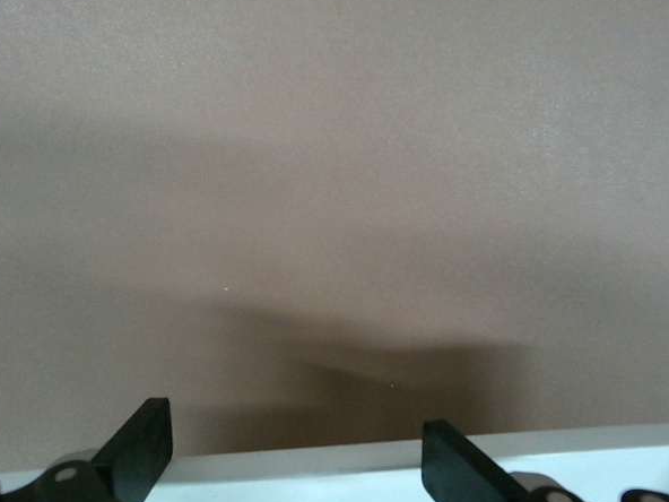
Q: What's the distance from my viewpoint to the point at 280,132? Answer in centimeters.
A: Approximately 19.3 centimeters
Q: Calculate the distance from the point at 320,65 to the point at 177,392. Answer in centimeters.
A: Approximately 17.4 centimeters
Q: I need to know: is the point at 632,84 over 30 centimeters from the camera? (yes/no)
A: No
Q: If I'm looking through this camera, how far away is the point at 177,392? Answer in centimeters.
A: Approximately 22.4 centimeters
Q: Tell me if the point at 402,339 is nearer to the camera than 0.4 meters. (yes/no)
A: Yes
